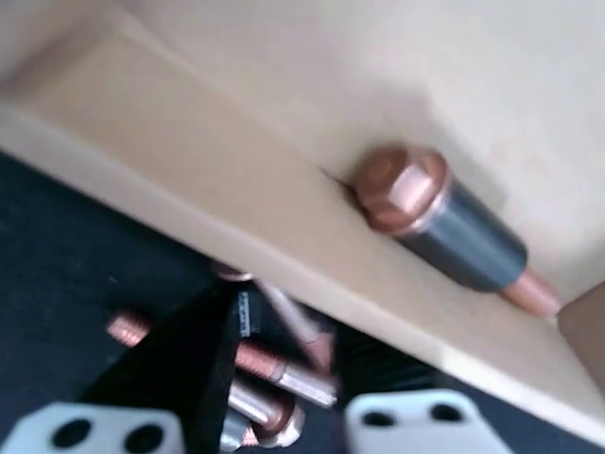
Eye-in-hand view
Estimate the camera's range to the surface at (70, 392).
0.134 metres or so.
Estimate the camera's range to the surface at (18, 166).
0.091 metres or so.
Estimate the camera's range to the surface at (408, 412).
0.078 metres or so.
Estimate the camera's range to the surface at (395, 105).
0.081 metres or so.
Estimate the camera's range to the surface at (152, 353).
0.090 metres or so.
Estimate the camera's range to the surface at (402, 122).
0.082 metres or so.
